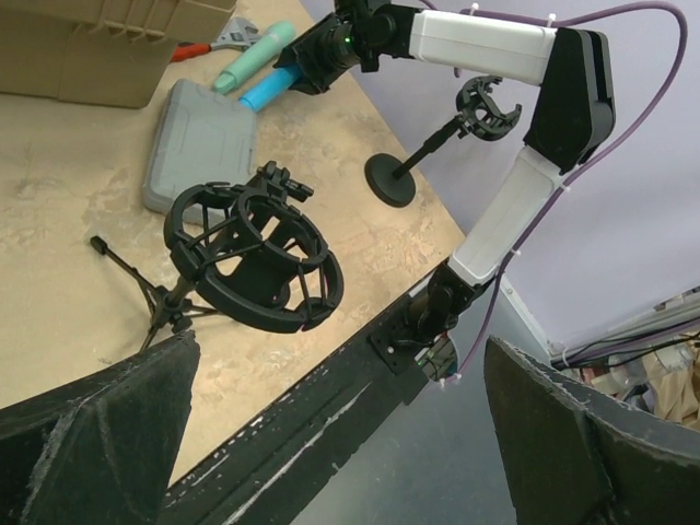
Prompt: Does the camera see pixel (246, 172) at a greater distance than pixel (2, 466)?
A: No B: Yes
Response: B

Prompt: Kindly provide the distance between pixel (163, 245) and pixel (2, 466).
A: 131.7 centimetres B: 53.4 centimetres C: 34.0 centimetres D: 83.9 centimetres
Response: B

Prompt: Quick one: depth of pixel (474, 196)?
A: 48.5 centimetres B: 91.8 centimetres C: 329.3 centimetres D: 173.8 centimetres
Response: B

